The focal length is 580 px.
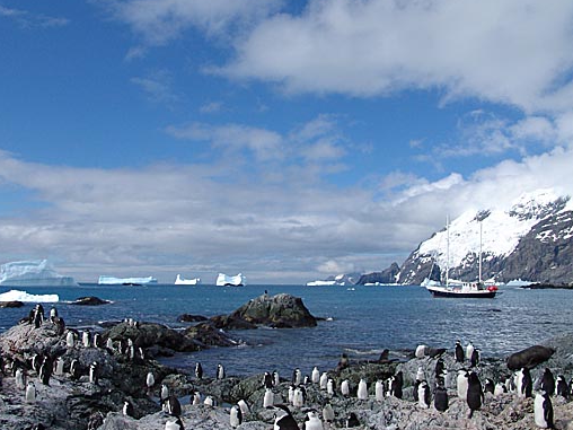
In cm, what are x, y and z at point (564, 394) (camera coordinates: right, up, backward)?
(836, -541, -1766)

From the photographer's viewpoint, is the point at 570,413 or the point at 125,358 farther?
the point at 125,358

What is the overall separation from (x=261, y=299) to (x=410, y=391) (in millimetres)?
39878

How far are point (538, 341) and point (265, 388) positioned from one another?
3111 cm

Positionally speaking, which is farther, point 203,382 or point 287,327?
point 287,327

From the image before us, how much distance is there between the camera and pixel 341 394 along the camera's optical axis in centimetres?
2343

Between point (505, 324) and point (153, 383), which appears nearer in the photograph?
point (153, 383)

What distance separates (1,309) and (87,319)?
21.3 meters

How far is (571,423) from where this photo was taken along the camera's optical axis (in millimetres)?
12512

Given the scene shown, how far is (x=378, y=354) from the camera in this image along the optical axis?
39.2 m

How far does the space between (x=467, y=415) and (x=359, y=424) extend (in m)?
3.68

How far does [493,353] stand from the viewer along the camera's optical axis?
40.6 metres

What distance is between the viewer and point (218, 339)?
44007mm

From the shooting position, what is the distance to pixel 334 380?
2527 cm

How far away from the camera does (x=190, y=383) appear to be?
89.1 feet

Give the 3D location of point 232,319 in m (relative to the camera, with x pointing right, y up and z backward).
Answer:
(-5.26, -10.28, -56.11)

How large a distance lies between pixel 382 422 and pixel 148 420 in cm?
720

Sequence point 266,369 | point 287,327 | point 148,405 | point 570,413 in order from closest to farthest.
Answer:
point 570,413
point 148,405
point 266,369
point 287,327

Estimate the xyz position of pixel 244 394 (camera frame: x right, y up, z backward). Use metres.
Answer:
(-1.83, -7.74, -24.75)

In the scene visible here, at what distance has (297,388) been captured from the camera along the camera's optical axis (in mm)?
21114

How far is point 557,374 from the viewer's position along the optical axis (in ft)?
76.7

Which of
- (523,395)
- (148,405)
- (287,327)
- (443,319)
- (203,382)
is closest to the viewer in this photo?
(523,395)

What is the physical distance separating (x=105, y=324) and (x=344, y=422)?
42573mm
